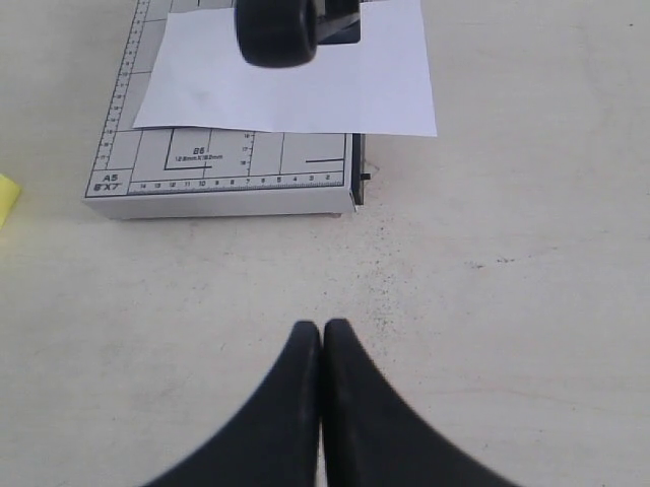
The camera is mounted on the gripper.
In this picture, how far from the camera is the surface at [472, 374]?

26.8 cm

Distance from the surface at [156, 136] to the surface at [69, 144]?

11.0 cm

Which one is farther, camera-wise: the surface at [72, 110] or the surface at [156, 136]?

The surface at [72, 110]

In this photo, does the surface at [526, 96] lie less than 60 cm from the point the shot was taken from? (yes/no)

Yes

